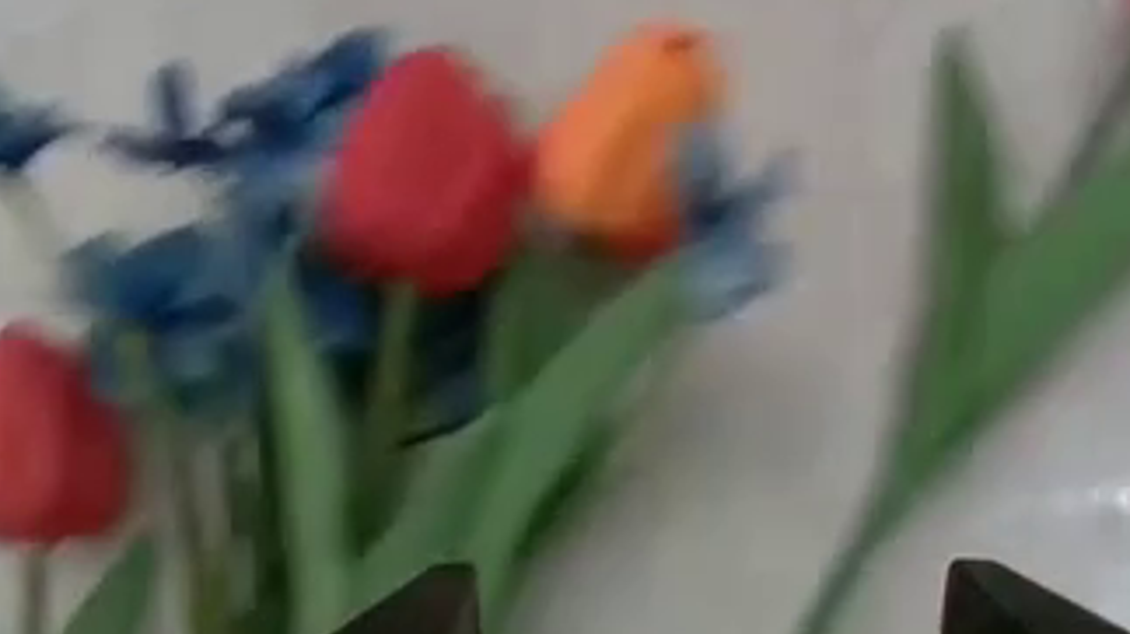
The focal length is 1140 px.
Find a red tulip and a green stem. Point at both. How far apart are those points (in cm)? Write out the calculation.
Red tulip: at (40, 439), depth ≈ 22.6 cm
Green stem: at (823, 614), depth ≈ 20.8 cm
Difference across the image ≈ 15.7 cm
Depth difference = 22.6 − 20.8 = 1.8 cm
Straight-line distance = √(difference across the image² + depth difference²) = √(15.7² + 1.8²) = 15.8 cm
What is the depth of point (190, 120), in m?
0.239
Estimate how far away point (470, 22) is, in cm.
26.9
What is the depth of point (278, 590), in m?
0.205
